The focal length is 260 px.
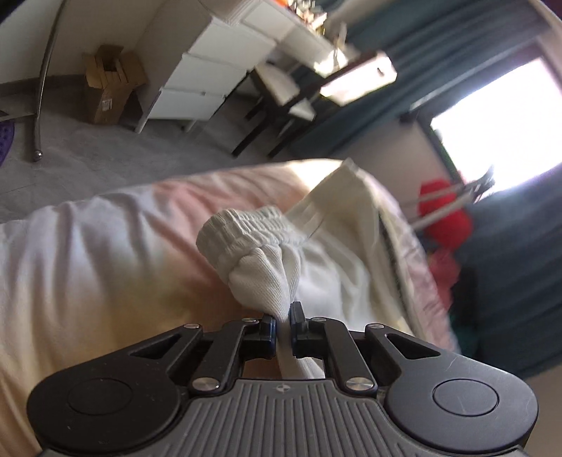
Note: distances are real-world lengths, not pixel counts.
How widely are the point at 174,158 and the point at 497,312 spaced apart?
2.251 metres

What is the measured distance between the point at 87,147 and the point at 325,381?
112.0 centimetres

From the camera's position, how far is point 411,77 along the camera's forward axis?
130.9 cm

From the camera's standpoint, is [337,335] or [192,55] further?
[192,55]

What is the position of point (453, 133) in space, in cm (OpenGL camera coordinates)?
(118.8, 76.4, -142.0)

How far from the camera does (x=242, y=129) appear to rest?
1.548 metres

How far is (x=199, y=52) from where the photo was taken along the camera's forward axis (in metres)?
0.719

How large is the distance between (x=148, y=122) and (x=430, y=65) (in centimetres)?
171.5

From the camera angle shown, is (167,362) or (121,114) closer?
(167,362)

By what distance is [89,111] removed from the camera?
2.538 ft

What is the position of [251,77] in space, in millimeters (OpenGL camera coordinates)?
(-166, 882, -1189)

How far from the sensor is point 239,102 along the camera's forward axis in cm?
166.1

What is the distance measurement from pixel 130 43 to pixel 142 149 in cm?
56.3

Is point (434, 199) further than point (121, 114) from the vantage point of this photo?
Yes

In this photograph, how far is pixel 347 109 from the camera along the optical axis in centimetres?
157.1

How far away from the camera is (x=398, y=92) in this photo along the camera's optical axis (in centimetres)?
137.7

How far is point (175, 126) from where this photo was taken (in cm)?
115.0
